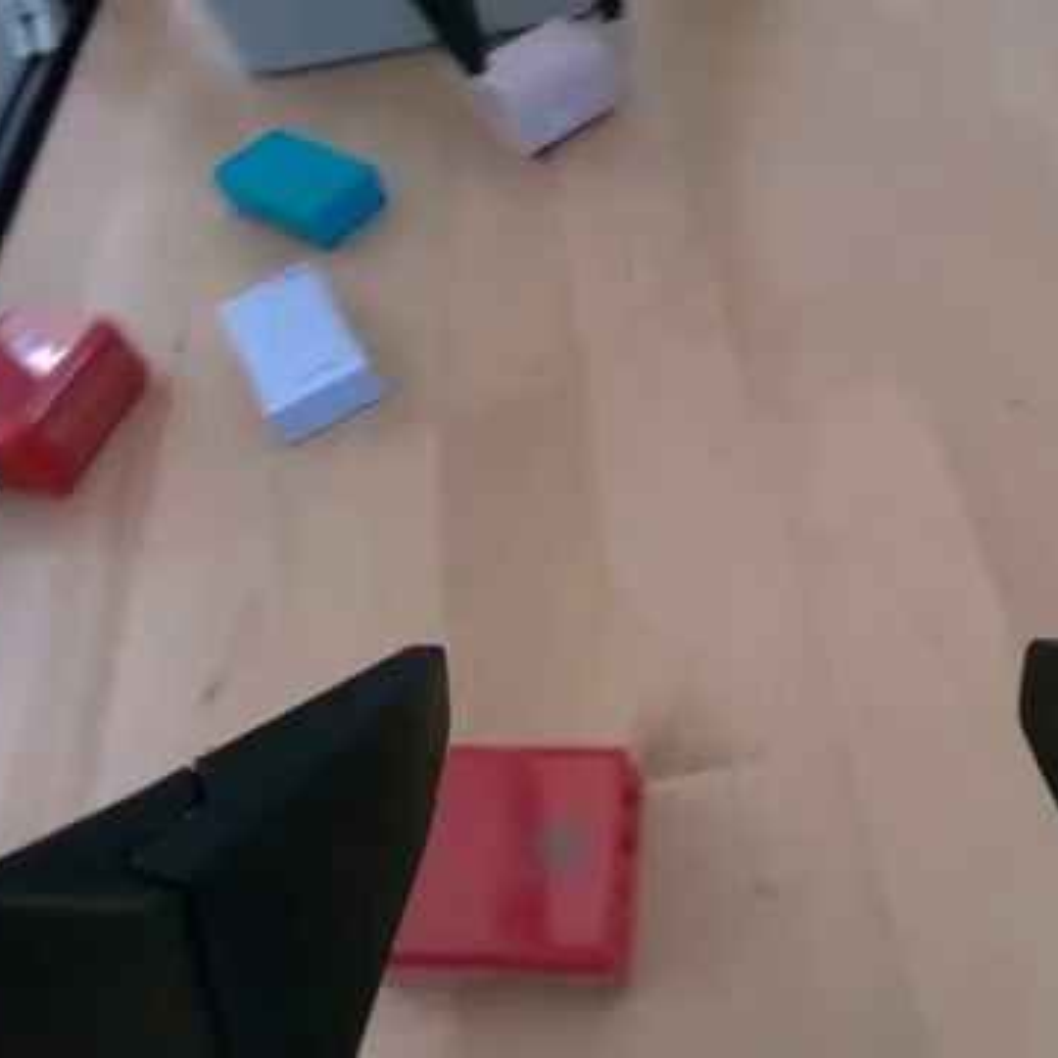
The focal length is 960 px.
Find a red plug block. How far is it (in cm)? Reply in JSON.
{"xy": [19, 421], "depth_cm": 28.7}
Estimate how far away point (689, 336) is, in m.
0.303
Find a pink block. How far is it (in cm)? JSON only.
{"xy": [548, 86], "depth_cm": 35.5}
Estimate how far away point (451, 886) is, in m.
0.189
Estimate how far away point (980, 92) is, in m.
0.353
